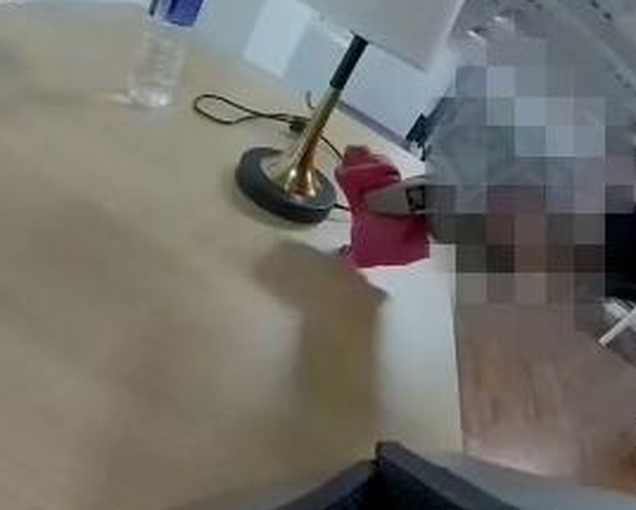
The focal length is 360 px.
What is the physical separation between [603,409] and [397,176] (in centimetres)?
276.9

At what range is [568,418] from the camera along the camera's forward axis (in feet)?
5.629

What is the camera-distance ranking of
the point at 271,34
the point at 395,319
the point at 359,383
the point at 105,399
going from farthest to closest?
1. the point at 271,34
2. the point at 395,319
3. the point at 359,383
4. the point at 105,399

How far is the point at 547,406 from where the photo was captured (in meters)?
1.720

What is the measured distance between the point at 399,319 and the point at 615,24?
5243mm

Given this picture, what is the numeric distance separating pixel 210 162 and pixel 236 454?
0.347m

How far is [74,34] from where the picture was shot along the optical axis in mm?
560

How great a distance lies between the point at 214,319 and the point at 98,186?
0.590 feet

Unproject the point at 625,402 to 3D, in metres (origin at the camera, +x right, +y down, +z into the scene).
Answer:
(2.472, 1.204, 2.139)

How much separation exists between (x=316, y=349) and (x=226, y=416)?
0.099 metres

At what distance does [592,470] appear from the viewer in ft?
4.717

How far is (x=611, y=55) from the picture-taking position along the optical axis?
3.395m

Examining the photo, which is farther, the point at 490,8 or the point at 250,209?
the point at 490,8

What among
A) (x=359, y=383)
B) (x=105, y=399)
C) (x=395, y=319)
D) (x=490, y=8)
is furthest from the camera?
(x=490, y=8)

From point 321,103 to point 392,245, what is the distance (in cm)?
18.2

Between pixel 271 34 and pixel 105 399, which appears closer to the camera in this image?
pixel 105 399

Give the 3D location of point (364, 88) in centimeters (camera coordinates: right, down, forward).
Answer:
(58.6, -226.6, 460.0)

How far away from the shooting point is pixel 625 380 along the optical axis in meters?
2.433

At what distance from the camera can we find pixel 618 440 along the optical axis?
1734mm

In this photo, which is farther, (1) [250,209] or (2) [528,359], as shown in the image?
(2) [528,359]

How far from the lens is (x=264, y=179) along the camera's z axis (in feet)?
1.371

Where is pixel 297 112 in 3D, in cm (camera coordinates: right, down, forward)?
(-4.7, -30.7, 74.9)

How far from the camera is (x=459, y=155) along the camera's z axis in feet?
0.877
